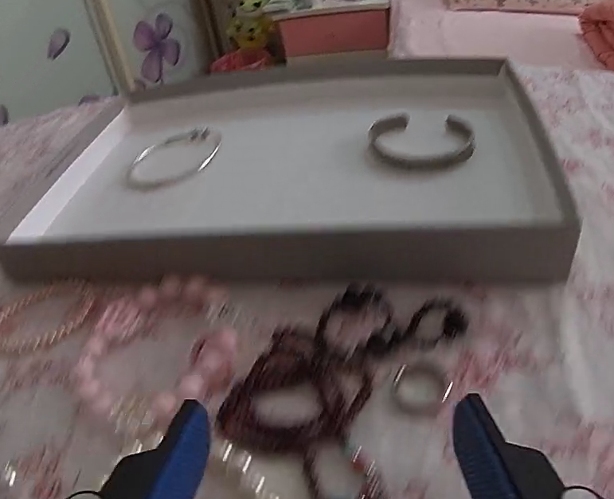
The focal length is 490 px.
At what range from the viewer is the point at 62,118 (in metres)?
0.509

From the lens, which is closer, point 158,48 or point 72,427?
point 72,427

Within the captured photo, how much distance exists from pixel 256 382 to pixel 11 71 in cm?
130.7

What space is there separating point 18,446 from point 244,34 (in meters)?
2.149

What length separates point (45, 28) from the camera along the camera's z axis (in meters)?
1.199

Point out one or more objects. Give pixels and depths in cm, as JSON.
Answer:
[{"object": "tray", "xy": [287, 257], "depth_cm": 21.6}]

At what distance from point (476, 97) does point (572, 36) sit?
1291 mm

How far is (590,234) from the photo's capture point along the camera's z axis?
0.222m

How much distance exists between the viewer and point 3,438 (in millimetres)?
188

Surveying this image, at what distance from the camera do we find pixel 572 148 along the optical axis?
285 millimetres

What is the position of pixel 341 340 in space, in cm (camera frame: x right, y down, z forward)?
(1.4, 3.8, 20.2)

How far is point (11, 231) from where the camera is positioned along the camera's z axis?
28.1 cm

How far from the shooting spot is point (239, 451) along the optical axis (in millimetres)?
170

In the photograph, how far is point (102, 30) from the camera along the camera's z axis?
4.737ft

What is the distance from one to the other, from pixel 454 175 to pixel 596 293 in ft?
0.367

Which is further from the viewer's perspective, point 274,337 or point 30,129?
point 30,129

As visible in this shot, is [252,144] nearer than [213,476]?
No

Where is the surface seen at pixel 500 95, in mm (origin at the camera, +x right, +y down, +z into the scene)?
(140, -116, 330)
